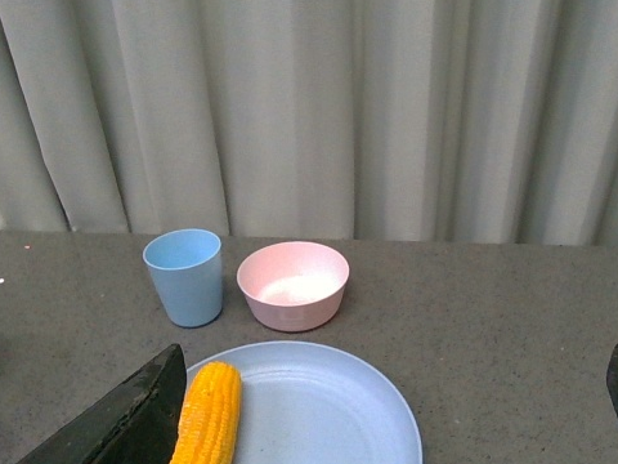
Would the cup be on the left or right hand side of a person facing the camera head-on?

right

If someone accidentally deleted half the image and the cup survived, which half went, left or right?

right

